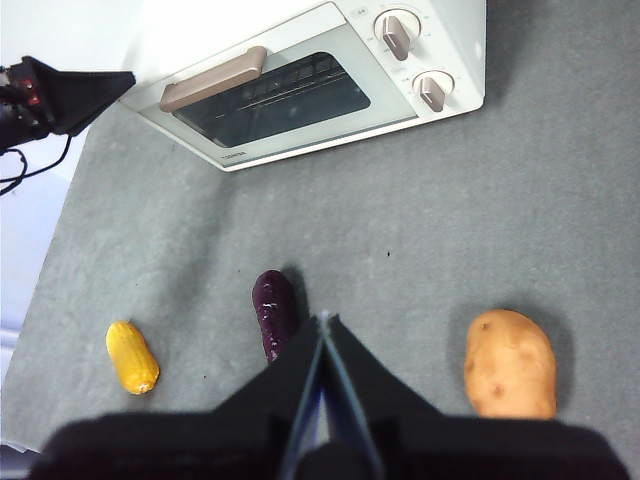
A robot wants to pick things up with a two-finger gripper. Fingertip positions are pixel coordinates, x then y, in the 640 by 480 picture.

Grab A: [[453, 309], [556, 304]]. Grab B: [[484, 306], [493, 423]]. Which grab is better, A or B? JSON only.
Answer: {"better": "B", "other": "slips"}

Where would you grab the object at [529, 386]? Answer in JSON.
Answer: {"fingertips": [[456, 362], [571, 359]]}

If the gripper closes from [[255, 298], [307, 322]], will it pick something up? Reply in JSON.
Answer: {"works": true}

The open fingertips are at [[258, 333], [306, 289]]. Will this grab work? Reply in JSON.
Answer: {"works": true}

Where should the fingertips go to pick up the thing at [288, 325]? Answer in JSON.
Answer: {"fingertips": [[252, 314], [309, 304]]}

